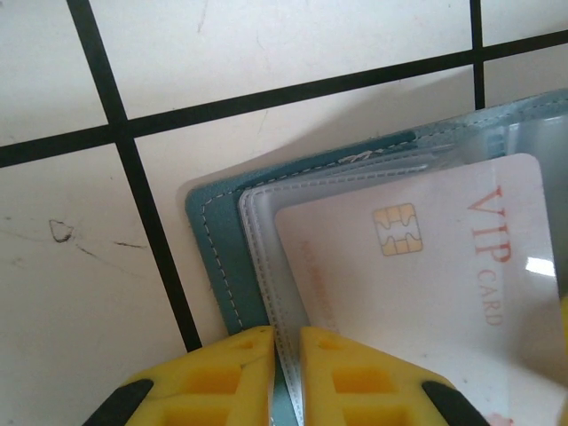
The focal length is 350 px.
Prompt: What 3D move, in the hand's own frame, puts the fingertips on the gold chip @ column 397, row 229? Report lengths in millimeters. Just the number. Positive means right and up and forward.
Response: +29, +27, +14

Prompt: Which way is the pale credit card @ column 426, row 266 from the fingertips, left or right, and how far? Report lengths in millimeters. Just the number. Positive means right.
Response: +38

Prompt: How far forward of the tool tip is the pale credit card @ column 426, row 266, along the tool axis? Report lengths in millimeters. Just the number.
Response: 12

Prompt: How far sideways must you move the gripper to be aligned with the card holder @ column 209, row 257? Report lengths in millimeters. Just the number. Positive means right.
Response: -19

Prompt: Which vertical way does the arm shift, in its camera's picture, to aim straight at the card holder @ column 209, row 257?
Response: up

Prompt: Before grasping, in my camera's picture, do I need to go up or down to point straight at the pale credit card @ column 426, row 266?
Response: up

